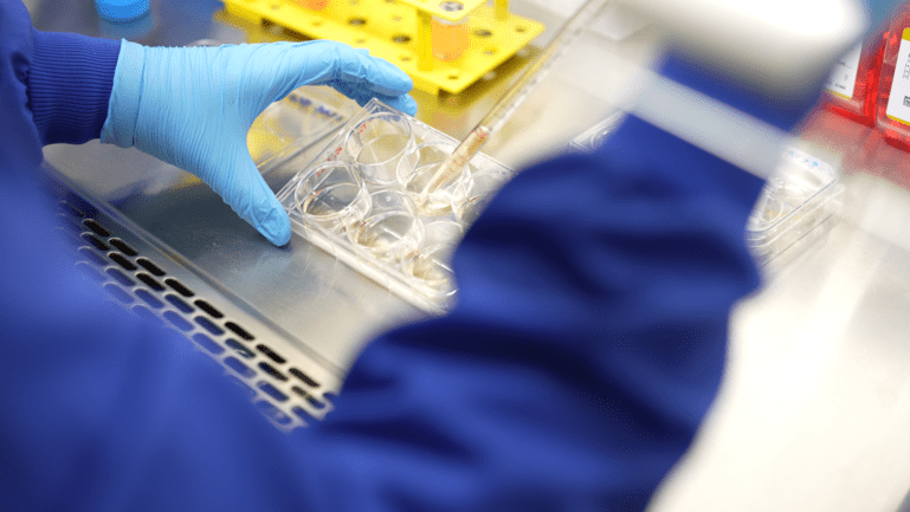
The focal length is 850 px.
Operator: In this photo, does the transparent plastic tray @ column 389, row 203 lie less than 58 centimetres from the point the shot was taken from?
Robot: yes
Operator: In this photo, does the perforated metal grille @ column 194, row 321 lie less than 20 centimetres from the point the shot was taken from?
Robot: no
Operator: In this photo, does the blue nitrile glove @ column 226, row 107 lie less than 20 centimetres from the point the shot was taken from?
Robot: no
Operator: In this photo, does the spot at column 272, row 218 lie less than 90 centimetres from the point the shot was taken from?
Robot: yes
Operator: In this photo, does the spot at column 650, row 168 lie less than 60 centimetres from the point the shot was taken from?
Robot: yes
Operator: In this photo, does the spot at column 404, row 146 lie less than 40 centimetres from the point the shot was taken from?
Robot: no
